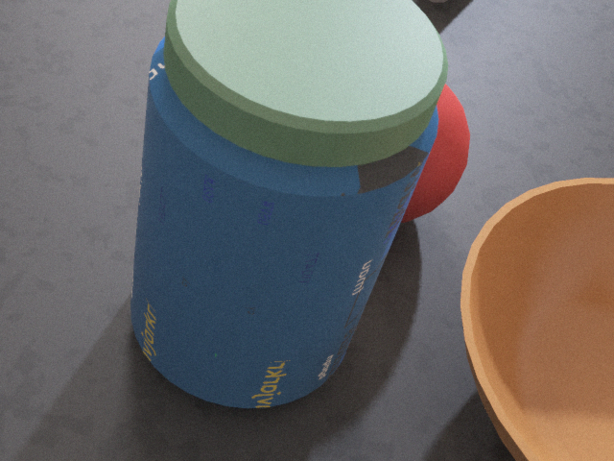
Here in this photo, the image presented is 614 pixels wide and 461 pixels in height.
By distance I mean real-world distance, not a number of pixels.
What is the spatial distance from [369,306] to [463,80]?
0.159 metres

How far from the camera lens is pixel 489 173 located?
1.301ft

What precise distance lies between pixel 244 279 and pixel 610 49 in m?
0.331

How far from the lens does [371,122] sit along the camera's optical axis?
0.666 feet

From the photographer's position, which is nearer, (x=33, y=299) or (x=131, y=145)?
(x=33, y=299)

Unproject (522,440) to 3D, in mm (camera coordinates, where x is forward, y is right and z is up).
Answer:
(252, 62, -61)

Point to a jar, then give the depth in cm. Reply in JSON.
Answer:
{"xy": [275, 185], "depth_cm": 21.0}

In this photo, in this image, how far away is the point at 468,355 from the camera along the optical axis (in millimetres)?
272

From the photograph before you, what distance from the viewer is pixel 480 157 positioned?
0.403 meters

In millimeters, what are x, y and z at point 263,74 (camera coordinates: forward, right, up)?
(206, -10, 37)

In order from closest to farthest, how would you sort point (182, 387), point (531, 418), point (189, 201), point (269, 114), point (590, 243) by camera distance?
point (269, 114) < point (189, 201) < point (182, 387) < point (531, 418) < point (590, 243)

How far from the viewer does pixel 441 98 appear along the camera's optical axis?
1.079ft

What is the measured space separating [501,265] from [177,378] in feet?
0.406

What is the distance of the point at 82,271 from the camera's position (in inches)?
12.47

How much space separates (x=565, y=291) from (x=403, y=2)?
0.507ft

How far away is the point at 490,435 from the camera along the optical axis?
0.306 metres

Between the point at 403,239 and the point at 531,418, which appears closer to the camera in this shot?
the point at 531,418

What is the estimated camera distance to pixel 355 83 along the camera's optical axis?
0.211 m
